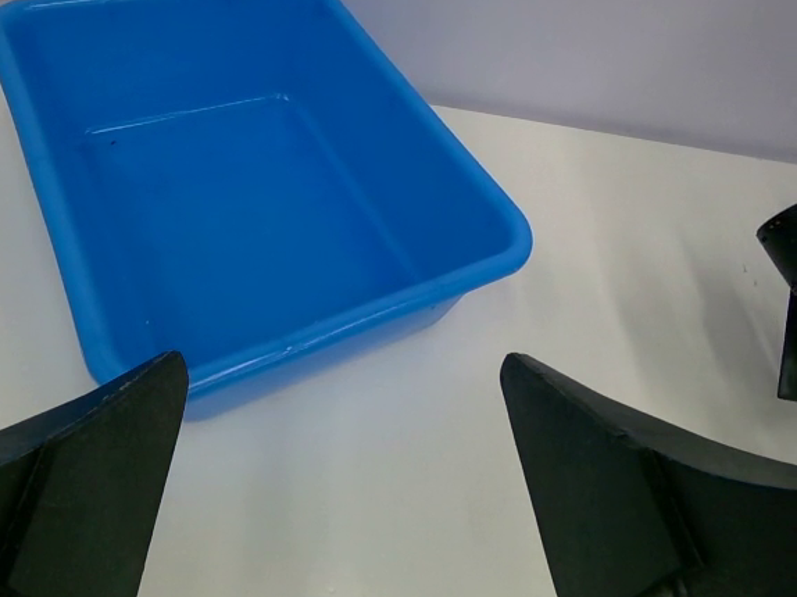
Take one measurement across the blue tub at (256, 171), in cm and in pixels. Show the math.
Real size ≈ 30.3 cm
Edges: (45, 218), (422, 99)
Apparent size = √((422 − 45)² + (218 − 99)²) = 395 px
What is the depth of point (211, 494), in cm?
37.9
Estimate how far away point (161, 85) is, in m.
0.54
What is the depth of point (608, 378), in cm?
48.7
